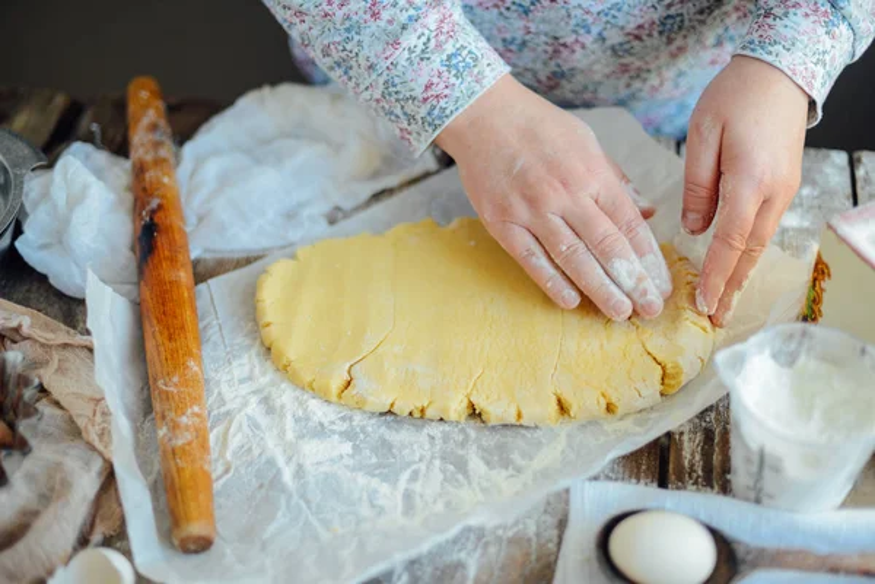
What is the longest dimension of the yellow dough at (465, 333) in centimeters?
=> It's about 28.4cm long.
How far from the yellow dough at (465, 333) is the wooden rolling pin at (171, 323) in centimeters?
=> About 18.6cm.
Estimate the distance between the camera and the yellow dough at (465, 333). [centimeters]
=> Depth: 85.3cm.
